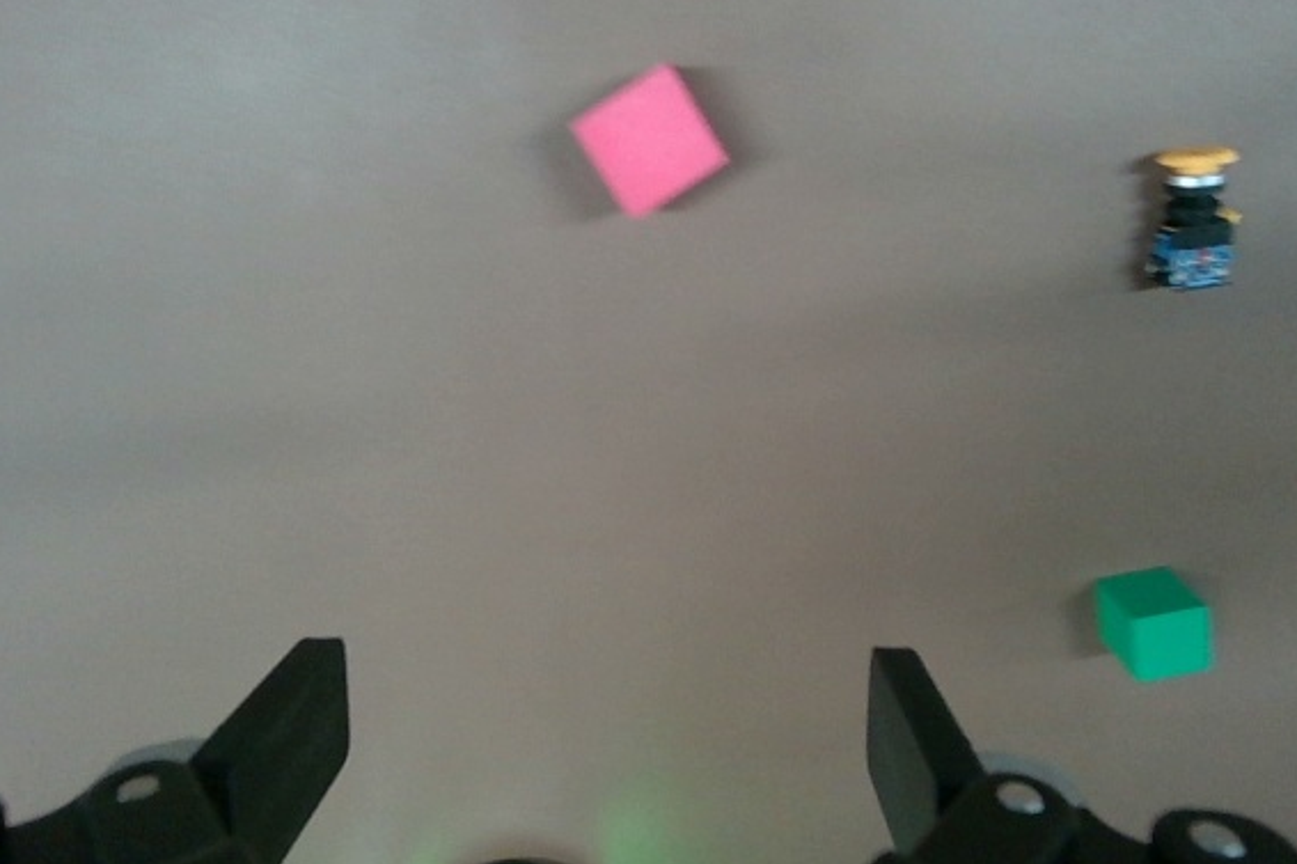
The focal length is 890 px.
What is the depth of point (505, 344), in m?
0.559
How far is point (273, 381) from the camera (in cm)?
56.4
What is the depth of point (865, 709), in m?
0.642
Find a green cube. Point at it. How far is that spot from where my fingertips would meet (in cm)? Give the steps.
Where the fingertips would meet: pixel (609, 696), depth ≈ 16.4 cm
Green cube: pixel (1153, 619), depth ≈ 56.7 cm
Forward = object depth - fingertip depth = 56.7 - 16.4 = 40.3 cm
Right of the fingertips ≈ 32.5 cm
Down from the fingertips ≈ 10.5 cm
Distance = sqrt(forward^2 + right^2 + down^2) = sqrt(40.3^2 + 32.5^2 + 10.5^2) = 52.8 cm
